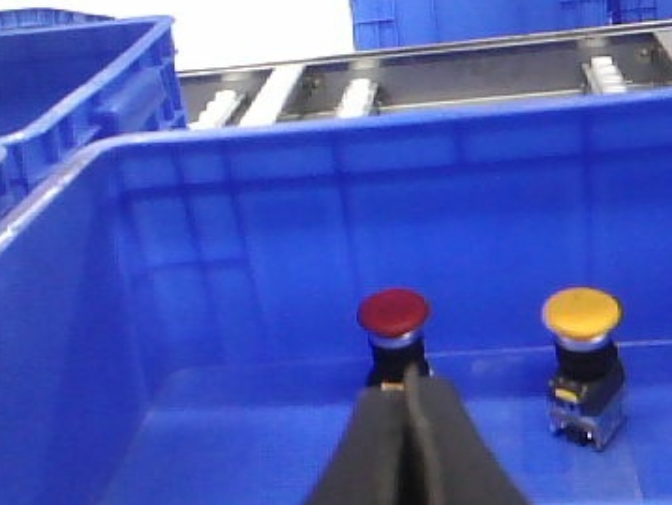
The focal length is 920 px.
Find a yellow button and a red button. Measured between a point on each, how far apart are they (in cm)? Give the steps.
Yellow button: pixel (579, 314), depth ≈ 46.6 cm
Red button: pixel (391, 314), depth ≈ 49.0 cm
Offset across the image ≈ 9.4 cm
Depth offset = 49.0 - 46.6 = 2.4 cm
Straight-line distance = sqrt(offset across the image^2 + depth offset^2) = sqrt(9.4^2 + 2.4^2) = 9.7 cm
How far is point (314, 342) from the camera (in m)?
0.580
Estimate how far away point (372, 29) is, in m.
1.592
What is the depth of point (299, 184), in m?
0.533
